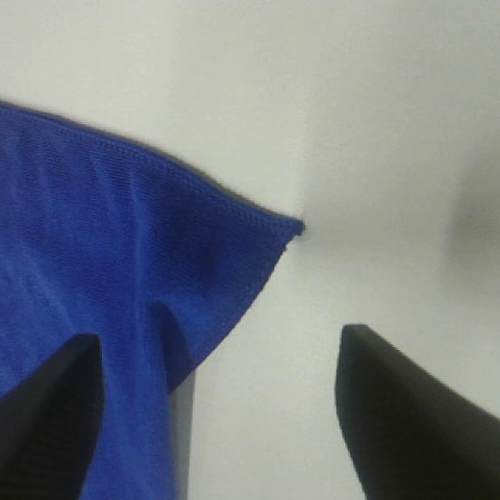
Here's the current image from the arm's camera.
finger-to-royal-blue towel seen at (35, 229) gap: 14 cm.
